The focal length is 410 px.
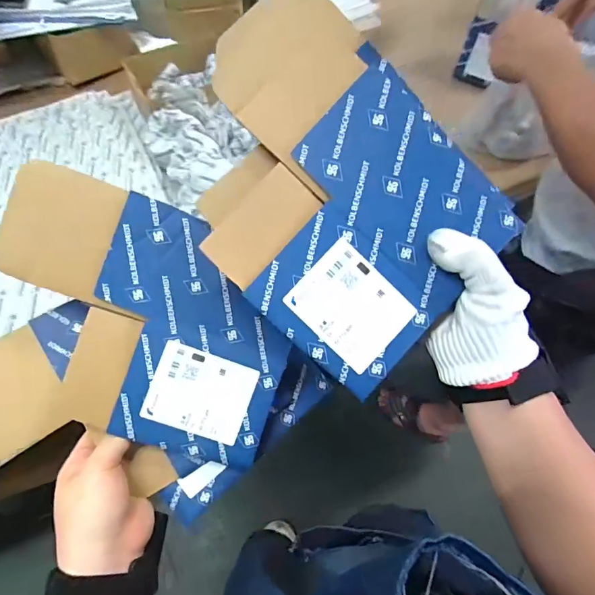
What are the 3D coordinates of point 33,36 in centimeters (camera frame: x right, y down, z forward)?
(-49.1, -48.5, 75.4)

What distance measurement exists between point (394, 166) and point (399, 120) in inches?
1.24

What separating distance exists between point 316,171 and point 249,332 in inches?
5.15

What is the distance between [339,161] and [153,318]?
0.177 meters

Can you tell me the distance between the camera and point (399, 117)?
0.932ft

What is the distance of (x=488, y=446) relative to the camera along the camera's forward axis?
1.006 feet

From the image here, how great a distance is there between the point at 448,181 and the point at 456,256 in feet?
0.182

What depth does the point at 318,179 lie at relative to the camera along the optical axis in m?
0.282

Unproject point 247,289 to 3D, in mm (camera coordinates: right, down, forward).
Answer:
(-33, -5, 269)

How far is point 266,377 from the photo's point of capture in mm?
319

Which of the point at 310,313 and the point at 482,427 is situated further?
the point at 482,427

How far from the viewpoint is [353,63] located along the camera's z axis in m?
0.290

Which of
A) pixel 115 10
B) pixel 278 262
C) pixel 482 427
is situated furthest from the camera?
pixel 115 10

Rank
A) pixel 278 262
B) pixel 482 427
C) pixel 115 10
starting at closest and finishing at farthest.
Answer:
1. pixel 278 262
2. pixel 482 427
3. pixel 115 10

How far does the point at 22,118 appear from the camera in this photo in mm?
767

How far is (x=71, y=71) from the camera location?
818 mm

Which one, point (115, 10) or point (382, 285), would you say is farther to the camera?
point (115, 10)

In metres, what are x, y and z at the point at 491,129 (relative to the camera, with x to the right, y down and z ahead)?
(0.347, -0.301, 0.748)

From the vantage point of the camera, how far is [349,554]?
1.264 feet

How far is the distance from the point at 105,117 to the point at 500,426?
809 mm

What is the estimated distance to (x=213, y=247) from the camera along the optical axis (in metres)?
0.266

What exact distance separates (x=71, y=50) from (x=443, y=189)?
0.849 meters

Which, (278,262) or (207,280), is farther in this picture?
(207,280)
